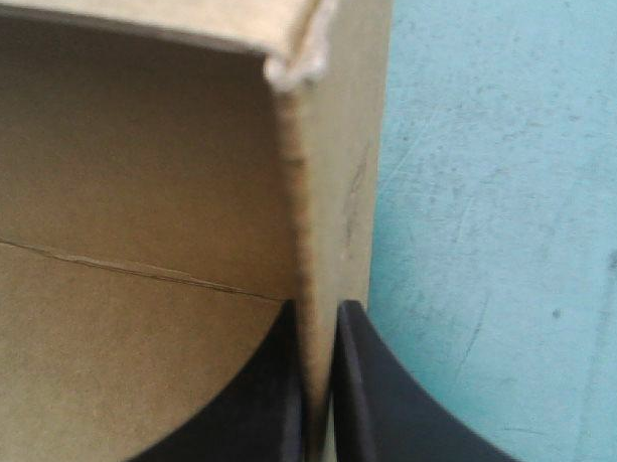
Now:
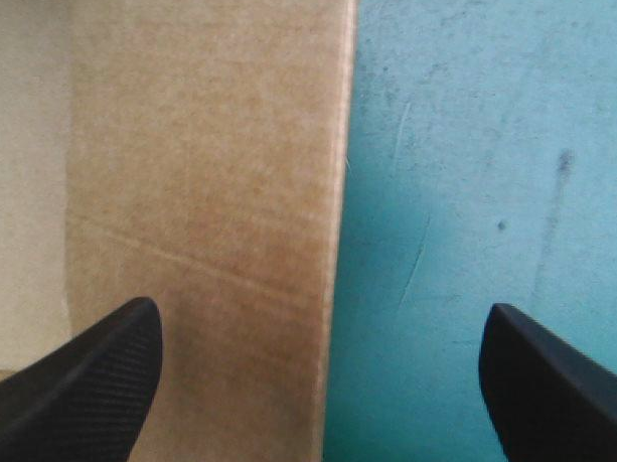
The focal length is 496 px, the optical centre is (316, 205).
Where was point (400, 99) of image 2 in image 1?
[464, 193]
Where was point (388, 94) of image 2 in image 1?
[454, 189]
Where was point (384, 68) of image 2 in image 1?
[453, 169]
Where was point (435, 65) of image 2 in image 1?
[496, 170]
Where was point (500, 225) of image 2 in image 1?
[555, 314]
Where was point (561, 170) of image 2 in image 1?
[611, 268]
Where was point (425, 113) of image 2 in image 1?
[486, 207]
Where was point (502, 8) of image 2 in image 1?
[555, 131]
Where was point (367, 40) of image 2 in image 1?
[440, 147]
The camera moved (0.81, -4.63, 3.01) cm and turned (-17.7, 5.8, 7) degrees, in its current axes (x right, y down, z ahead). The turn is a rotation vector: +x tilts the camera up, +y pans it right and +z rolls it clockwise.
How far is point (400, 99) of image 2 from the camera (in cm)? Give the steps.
Match in image 1: (464, 193)
Lens distortion: small
With the camera's turn undone = (464, 193) rotated by (17.7, -5.8, -7) degrees = (406, 20)
Shift in y = 20 − 99 = -79 px
Pixels from centre = 20 − 205 = -185 px
Depth = (focal length × move down − pixels from centre × move ahead) / shift = (496 × (-4.63) − (-185) × 3.01) / (-79) = (-2296.48 − (-556.85)) / (-79) = -1739.63 / (-79) = 22.0 cm
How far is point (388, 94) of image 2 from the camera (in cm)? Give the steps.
Match in image 1: (454, 189)
Lens distortion: small
With the camera's turn undone = (454, 189) rotated by (17.7, -5.8, -7) degrees = (395, 17)
Shift in y = 17 − 94 = -77 px
Pixels from centre = 17 − 205 = -188 px
Depth = (focal length × move down − pixels from centre × move ahead) / shift = (496 × (-4.63) − (-188) × 3.01) / (-77) = (-2296.48 − (-565.88)) / (-77) = -1730.6 / (-77) = 22.5 cm
